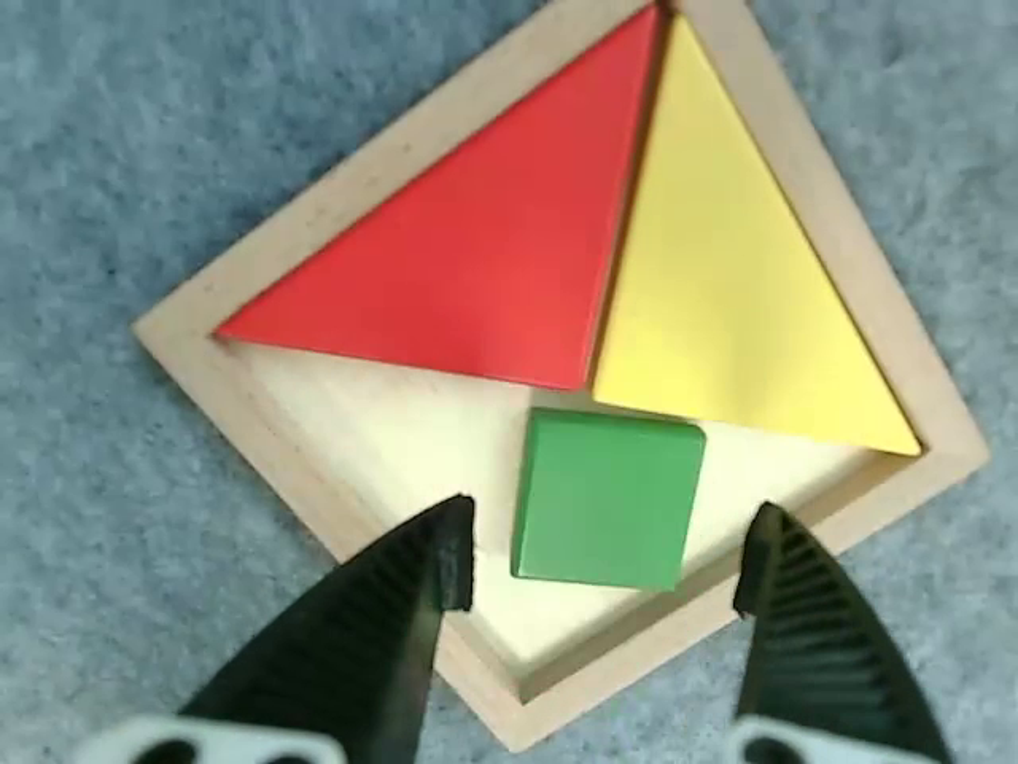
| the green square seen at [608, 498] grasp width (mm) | 35 |
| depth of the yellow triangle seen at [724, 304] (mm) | 133 |
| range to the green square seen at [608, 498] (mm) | 141 |
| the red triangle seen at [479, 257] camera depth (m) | 0.128 |
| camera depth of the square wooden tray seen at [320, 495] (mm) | 141 |
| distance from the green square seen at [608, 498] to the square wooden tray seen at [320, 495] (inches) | 2.2 |
